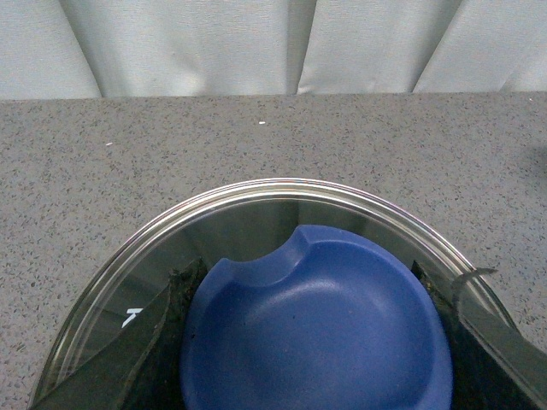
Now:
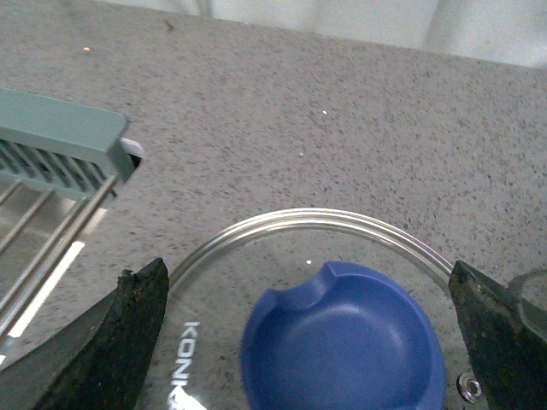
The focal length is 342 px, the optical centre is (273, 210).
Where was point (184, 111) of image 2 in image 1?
out of view
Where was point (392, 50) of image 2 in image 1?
[65, 104]
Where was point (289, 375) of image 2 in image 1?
moved
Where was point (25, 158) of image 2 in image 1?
out of view
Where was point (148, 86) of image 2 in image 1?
out of view
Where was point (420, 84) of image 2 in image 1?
[81, 136]
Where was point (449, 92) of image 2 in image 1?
[106, 139]
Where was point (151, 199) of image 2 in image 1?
out of view
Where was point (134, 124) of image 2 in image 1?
out of view
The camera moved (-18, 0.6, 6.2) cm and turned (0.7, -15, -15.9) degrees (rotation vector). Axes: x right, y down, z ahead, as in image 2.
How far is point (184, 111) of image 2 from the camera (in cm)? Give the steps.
Same point in image 1: out of view, so can't triangulate
Depth by eye ≈ 25.2 cm
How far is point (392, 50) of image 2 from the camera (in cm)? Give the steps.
Same point in image 1: (65, 104)
Lens distortion: small
With the camera's turn undone = (65, 104) rotated by (-0.7, 15, 15.9) degrees = (204, 83)
Parallax in x = 204 - 392 = -188 px
Pixels from centre = 204 - 273 = -69 px
Depth = (focal length · move right - pixels from centre · move ahead) / parallax = (342 · (-18) - (-69) · 6.2) / (-188) = (-6156 - (-427.8)) / (-188) = -5728.2 / (-188) = 30.5 cm
